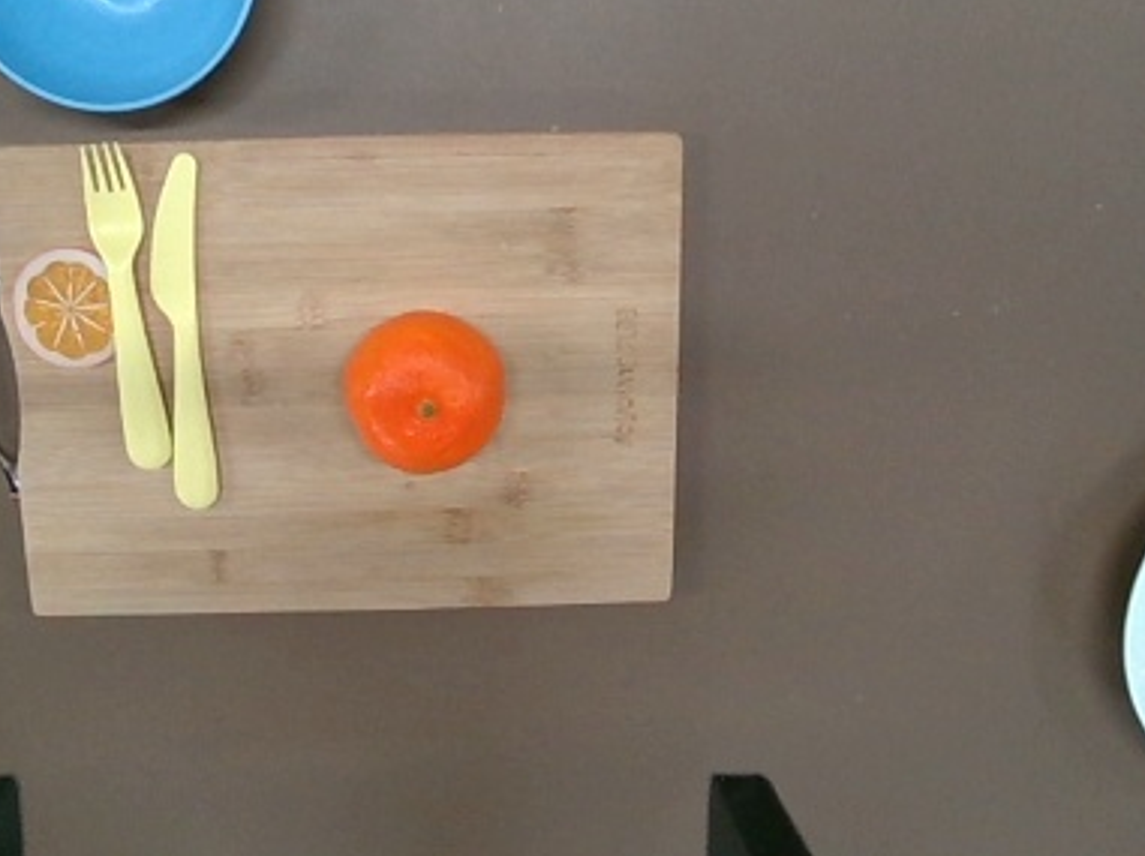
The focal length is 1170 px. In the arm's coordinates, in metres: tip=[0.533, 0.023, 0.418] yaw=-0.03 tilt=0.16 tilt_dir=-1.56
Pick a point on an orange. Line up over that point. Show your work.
Orange: pixel (422, 379)
Where the gripper would land: (414, 281)
Offset right in the picture ≈ 0.003 m
Offset up in the picture ≈ -0.035 m
Picture right, in the arm's axes = (cos(yaw), sin(yaw)) = (cos(-0.03), sin(-0.03)) = (1.000, -0.030)
Picture up, in the arm's axes = (-sin(yaw), cos(yaw)) = (0.030, 1.000)
Move = offset right · picture right + offset up · picture up = 0.003 · (1.000, -0.030) + (-0.035) · (0.030, 1.000) = (0.002, -0.035) m
New position = tip + move = (0.533, 0.023) + (0.002, -0.035) = (0.535, -0.012) m
Distance to move = √(0.002² + (-0.035)²) = 0.035 m
Lined up before the move (within 0.02 m)? 0.035 ≥ 0.02, so no
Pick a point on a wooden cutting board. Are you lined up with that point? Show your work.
Wooden cutting board: pixel (536, 235)
Where the gripper would land: (414, 281)
Offset right in the picture ≈ 0.058 m
Offset up in the picture ≈ 0.021 m
Picture right, in the arm's axes = (cos(yaw), sin(yaw)) = (cos(-0.03), sin(-0.03)) = (1.000, -0.030)
Picture up, in the arm's axes = (-sin(yaw), cos(yaw)) = (0.030, 1.000)
Move = offset right · picture right + offset up · picture up = 0.058 · (1.000, -0.030) + 0.021 · (0.030, 1.000) = (0.059, 0.019) m
New position = tip + move = (0.533, 0.023) + (0.059, 0.019) = (0.592, 0.042) m
Distance to move = √(0.059² + 0.019²) = 0.062 m
Lined up (within 0.02 m)? 0.062 ≥ 0.02, so no
